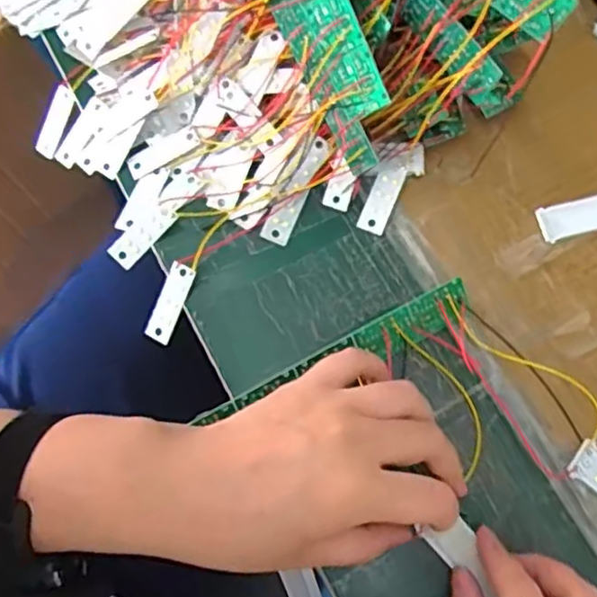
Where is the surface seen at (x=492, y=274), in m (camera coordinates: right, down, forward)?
(0.114, -0.014, 0.371)

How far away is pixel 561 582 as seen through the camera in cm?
28.9

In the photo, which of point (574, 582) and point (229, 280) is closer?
point (574, 582)

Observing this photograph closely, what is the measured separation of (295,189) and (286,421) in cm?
14.8

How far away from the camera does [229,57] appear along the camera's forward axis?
0.382 m

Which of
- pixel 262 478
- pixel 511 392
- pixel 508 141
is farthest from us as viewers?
pixel 508 141

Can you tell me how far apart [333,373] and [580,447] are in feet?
0.462

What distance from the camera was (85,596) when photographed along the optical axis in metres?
0.318

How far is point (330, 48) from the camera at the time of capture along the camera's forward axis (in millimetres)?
336

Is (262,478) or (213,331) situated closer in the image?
(262,478)

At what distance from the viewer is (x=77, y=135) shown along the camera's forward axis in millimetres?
408

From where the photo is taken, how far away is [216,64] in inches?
15.10

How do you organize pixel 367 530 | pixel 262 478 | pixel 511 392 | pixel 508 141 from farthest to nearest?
pixel 508 141 > pixel 511 392 > pixel 367 530 > pixel 262 478

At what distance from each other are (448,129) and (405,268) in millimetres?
89

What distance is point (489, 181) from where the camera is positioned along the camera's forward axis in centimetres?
38.5

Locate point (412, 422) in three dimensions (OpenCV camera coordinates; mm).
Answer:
(53, 58, 301)

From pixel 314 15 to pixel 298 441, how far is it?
0.224 m

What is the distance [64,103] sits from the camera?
16.77 inches

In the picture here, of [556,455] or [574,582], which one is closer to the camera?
[574,582]

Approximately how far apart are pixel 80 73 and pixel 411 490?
0.331m

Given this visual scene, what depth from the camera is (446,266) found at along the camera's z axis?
0.372m

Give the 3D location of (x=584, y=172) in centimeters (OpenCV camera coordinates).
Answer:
(17.8, -7.8, 38.4)

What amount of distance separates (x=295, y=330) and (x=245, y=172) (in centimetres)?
10.2
